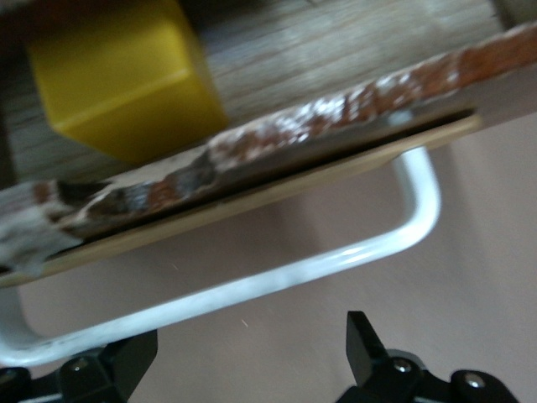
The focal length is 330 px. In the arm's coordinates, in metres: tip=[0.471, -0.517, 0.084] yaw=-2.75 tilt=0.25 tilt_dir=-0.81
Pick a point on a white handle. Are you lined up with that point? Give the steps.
White handle: pixel (23, 348)
Where the gripper would land: (269, 301)
Offset right in the picture ≈ -0.077 m
Offset up in the picture ≈ 0.004 m
Picture right, in the arm's axes = (cos(yaw), sin(yaw)) = (cos(-2.75), sin(-2.75)) = (-0.924, -0.382)
Picture up, in the arm's axes = (-sin(yaw), cos(yaw)) = (0.382, -0.924)
Move = offset right × picture right + offset up × picture up = -0.077 × (-0.924, -0.382) + 0.004 × (0.382, -0.924) = (0.073, 0.026) m
Target = tip + move = (0.471, -0.517) + (0.073, 0.026) = (0.544, -0.491) m
Length of the move = √(0.073² + 0.026²) = 0.077 m
Lined up (within 0.02 m)? 0.077 ≥ 0.02, so no
